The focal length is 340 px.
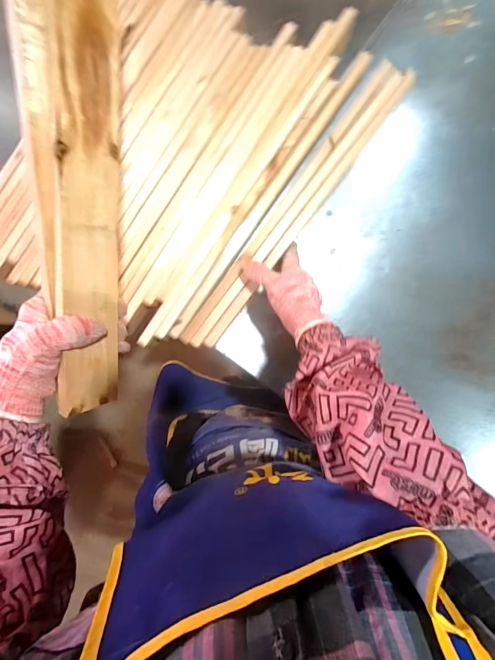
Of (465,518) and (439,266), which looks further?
(439,266)

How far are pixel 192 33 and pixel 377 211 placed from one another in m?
0.385

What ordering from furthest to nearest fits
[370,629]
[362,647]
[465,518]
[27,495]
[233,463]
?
[233,463], [27,495], [465,518], [370,629], [362,647]

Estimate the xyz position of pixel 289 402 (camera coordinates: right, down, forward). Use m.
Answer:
(0.048, 0.084, 0.399)

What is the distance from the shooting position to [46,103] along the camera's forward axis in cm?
30.0

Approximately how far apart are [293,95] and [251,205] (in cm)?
16.9

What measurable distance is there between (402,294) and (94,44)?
20.67 inches

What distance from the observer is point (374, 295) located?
58.1 cm

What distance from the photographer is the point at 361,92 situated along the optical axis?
1.647 ft

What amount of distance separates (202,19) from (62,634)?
0.701m

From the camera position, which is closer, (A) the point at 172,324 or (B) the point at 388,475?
(B) the point at 388,475

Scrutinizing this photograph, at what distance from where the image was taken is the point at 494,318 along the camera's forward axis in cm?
57.5

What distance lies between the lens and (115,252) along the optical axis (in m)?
0.361

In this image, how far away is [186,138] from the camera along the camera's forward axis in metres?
0.509

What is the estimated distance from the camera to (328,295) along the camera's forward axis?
0.573 meters

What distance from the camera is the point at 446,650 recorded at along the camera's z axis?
6.28 inches

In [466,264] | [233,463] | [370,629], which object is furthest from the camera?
[466,264]

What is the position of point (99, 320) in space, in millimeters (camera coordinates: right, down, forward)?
(-154, -10, 361)

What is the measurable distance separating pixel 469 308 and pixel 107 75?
1.971 ft

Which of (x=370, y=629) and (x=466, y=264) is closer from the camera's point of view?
(x=370, y=629)

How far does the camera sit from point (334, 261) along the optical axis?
56.5cm

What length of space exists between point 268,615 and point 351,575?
0.216 ft

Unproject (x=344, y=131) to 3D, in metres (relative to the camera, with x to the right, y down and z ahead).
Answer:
(0.142, -0.290, 0.504)
